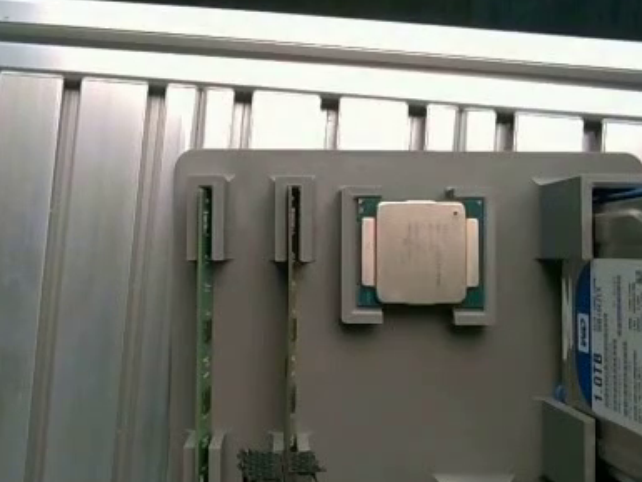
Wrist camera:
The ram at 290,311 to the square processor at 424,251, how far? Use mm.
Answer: 61mm.
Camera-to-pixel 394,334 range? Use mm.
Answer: 293mm.
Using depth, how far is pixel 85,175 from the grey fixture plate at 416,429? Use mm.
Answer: 185mm.
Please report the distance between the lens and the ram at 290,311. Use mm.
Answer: 282mm.
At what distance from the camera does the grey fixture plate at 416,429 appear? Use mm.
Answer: 294mm.
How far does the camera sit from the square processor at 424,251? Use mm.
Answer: 282mm.
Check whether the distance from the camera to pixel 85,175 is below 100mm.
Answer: No.
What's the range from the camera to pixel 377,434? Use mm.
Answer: 292mm.
